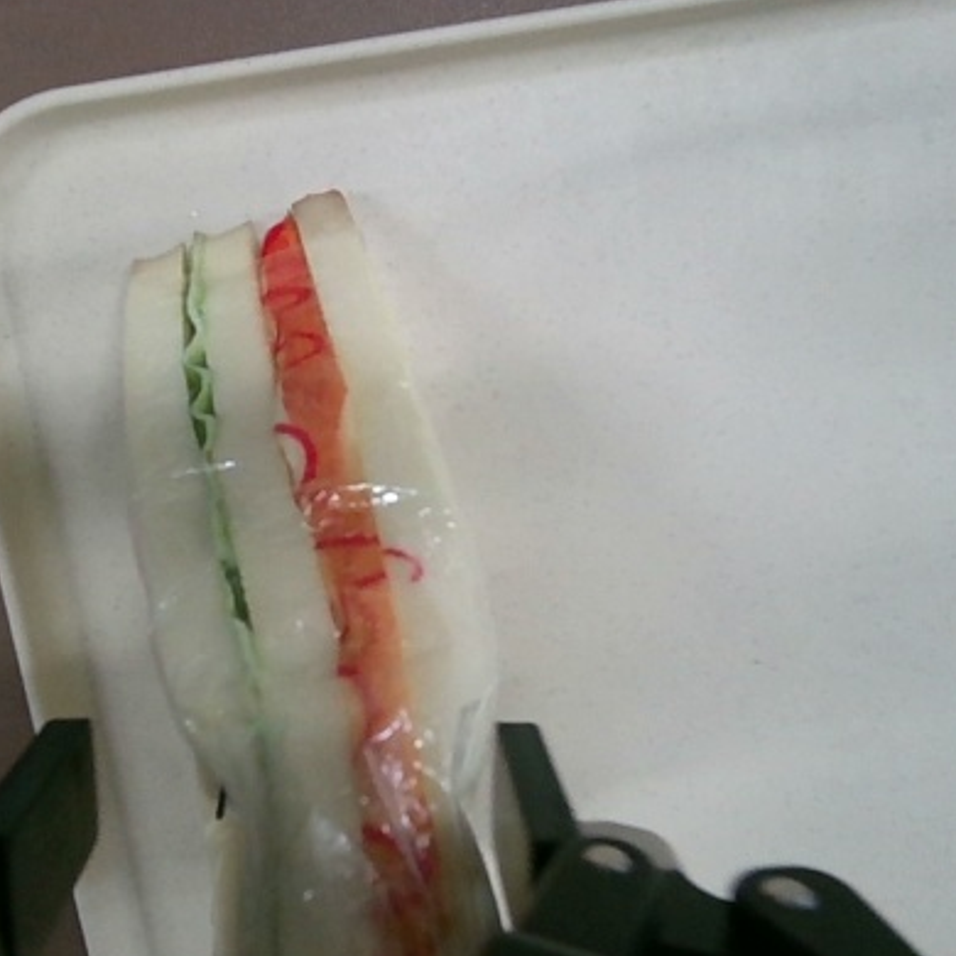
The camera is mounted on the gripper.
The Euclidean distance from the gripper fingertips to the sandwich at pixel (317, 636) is 30 millimeters.
